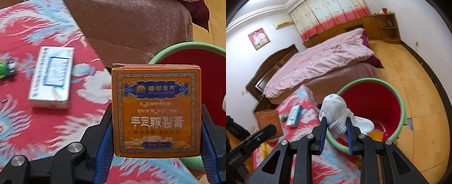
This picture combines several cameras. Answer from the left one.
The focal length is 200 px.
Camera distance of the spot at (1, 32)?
About 31.4 cm.
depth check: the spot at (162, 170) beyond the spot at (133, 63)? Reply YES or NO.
NO
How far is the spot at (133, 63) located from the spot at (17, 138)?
I get 58.3 cm.
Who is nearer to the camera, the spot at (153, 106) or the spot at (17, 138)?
The spot at (153, 106).
